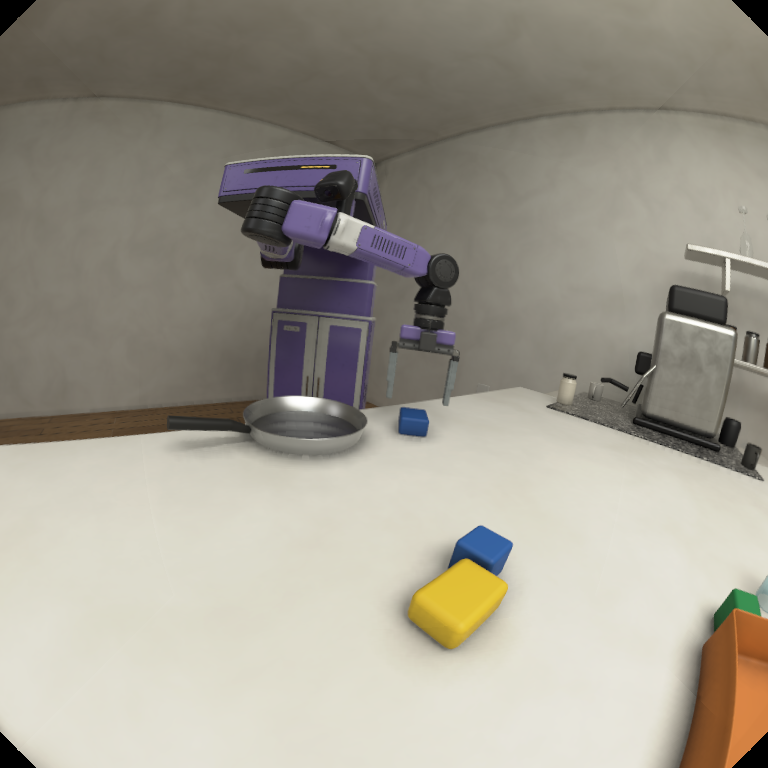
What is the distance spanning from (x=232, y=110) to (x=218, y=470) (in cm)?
333.0

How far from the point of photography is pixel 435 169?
2548mm

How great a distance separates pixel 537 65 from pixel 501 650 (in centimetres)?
265.7

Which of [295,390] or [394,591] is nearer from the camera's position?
[394,591]

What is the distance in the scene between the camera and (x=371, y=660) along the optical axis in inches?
6.59

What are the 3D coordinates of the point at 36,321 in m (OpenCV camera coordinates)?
(-2.873, -0.517, 1.373)

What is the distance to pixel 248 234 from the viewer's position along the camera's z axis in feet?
1.593

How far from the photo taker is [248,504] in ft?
1.106

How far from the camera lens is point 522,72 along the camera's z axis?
121.4cm

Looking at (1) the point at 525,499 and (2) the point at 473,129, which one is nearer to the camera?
(1) the point at 525,499

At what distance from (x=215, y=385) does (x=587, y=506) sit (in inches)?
118.72

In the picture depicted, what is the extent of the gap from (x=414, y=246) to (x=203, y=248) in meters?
2.596

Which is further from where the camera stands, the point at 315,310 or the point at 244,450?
the point at 315,310

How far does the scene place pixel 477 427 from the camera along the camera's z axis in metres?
0.741

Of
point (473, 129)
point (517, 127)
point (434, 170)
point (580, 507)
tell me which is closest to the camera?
point (580, 507)

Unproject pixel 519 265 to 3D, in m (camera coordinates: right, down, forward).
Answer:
(1.015, -0.888, 2.074)

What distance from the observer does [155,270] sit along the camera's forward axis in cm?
205.2

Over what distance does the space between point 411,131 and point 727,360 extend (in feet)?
10.201

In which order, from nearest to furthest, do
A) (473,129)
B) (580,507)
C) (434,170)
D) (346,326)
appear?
(580,507) < (346,326) < (473,129) < (434,170)

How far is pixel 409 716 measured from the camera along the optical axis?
121 mm

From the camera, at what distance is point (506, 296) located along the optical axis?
7.173ft

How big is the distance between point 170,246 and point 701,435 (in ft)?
11.785

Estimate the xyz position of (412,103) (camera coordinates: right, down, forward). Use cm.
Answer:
(24.2, -237.7, 188.4)
